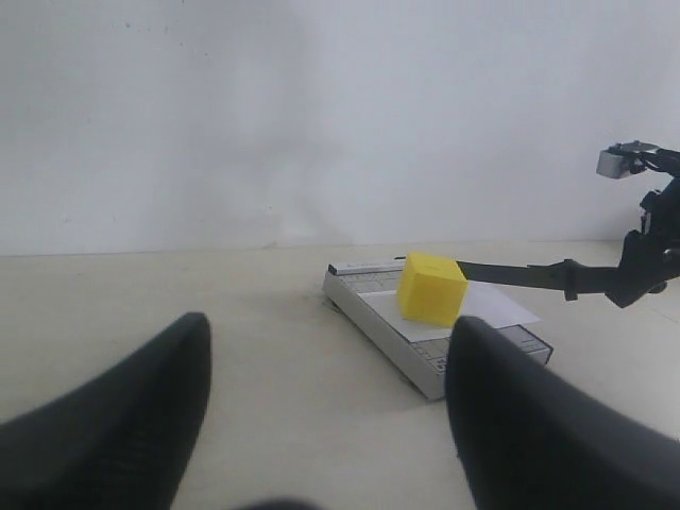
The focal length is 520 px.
narrower than 4 cm, the cube at (432,286)? -> no
Report the depth value at the cube at (432,286). No need to be exact. -> 58 cm
Distance of the paper at (485,302) from the lens? No need to be exact. -> 68 cm
